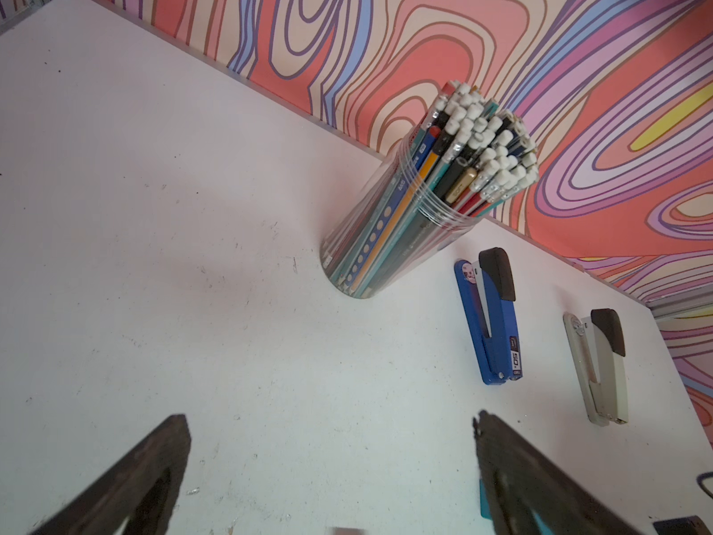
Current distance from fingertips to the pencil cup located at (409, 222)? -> 0.159 m
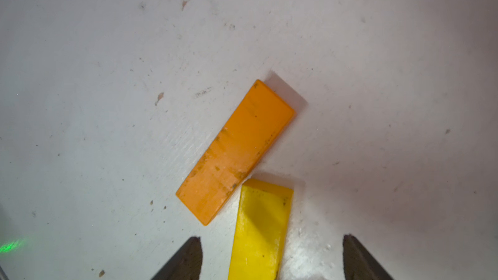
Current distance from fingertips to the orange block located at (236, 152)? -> 0.054 m
